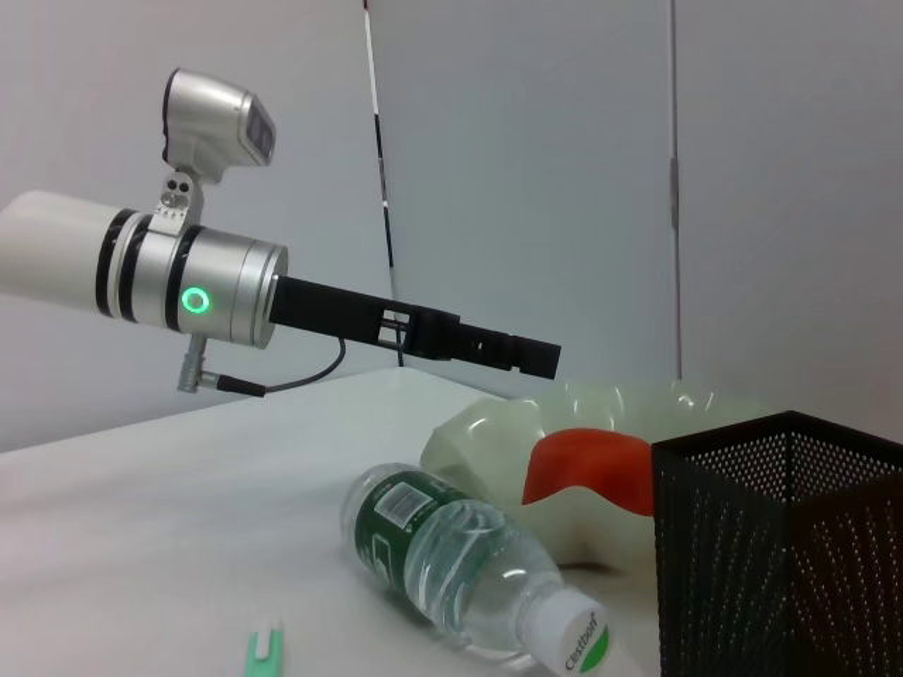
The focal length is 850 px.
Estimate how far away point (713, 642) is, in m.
0.322
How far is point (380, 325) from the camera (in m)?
0.434
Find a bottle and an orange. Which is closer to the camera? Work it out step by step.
Bottle: pixel (452, 557), depth ≈ 39.3 cm
Orange: pixel (593, 473), depth ≈ 44.8 cm
Compare the depths: 39.3 < 44.8
Closer to the camera: bottle
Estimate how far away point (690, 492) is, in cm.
31.6
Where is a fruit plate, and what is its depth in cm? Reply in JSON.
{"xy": [473, 437], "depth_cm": 57.2}
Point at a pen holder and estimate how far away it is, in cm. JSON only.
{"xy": [789, 550], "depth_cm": 27.8}
